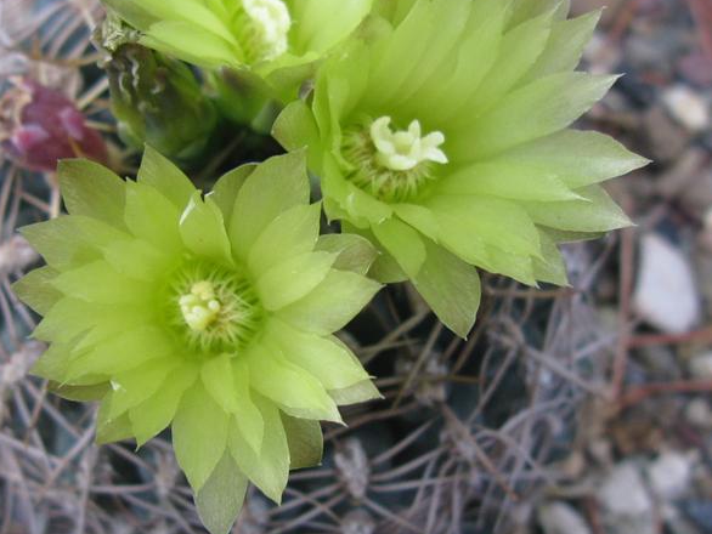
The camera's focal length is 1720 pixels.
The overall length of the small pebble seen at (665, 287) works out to 1.8 cm.
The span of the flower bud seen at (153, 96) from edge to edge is 1.1 cm.
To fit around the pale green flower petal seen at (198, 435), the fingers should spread 0.6 cm.
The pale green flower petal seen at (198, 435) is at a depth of 19.5 cm.
